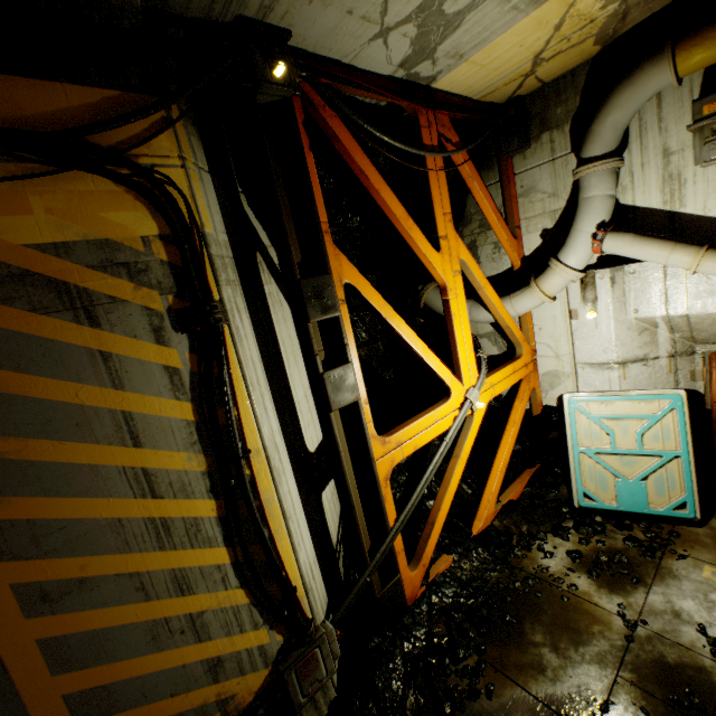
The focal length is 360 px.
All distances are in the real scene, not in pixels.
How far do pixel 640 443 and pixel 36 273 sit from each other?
7.66 metres

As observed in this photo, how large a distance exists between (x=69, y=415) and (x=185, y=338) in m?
0.98

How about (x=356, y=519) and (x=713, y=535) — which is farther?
(x=713, y=535)

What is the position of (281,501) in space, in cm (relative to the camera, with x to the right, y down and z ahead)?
(-79, 148, 368)

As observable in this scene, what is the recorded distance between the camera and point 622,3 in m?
4.25

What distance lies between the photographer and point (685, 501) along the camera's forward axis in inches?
214

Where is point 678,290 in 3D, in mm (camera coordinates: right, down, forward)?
(4651, -982, 5195)

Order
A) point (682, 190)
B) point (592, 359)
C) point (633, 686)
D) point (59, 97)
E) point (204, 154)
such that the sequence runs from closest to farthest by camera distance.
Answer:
point (59, 97) → point (204, 154) → point (633, 686) → point (682, 190) → point (592, 359)

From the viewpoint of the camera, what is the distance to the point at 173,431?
120 inches

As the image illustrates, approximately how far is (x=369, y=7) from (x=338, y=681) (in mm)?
7225

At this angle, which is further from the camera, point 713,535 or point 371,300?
point 713,535

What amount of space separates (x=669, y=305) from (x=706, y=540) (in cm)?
345

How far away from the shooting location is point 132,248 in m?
2.86

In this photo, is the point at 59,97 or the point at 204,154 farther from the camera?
the point at 204,154

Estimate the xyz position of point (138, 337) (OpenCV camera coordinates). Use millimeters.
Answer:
(-1771, -167, 2885)

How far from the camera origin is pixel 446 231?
5.43 m

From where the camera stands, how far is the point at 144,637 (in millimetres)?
2934

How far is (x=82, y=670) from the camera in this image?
2678 mm

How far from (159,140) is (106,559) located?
3.38 m

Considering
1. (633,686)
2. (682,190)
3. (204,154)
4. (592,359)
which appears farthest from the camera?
(592,359)

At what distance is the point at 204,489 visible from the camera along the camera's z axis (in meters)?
3.22

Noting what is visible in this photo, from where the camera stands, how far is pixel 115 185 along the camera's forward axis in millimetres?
2781

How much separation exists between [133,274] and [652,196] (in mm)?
6883
